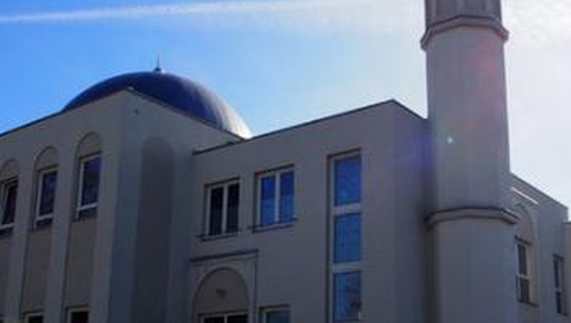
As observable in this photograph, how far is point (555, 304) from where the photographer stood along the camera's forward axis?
24.1 meters

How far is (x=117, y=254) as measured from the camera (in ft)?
61.7

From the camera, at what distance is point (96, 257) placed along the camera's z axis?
749 inches

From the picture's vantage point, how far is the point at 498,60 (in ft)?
62.1

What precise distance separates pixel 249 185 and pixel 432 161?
449 cm

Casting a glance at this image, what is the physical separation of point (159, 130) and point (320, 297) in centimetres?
644

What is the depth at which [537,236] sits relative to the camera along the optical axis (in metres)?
23.4

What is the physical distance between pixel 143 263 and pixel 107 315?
1682 millimetres

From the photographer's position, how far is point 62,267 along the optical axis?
1993 centimetres

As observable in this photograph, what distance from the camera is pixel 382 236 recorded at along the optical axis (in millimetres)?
16980

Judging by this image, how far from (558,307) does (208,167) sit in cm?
1177

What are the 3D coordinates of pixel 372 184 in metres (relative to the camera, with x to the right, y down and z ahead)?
(1.88, 0.49, 17.50)

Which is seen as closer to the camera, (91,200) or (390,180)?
(390,180)

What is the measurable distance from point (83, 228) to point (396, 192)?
7.89 m

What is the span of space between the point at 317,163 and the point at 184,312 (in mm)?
5082

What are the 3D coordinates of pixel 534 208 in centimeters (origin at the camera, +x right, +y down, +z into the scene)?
(734, 139, 2371)

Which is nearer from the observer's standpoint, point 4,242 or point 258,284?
point 258,284

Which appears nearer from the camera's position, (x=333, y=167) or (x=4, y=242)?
(x=333, y=167)

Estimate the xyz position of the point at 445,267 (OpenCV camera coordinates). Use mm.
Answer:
(3437, 2268, 17307)

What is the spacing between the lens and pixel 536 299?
22.7 meters

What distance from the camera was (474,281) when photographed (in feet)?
55.4
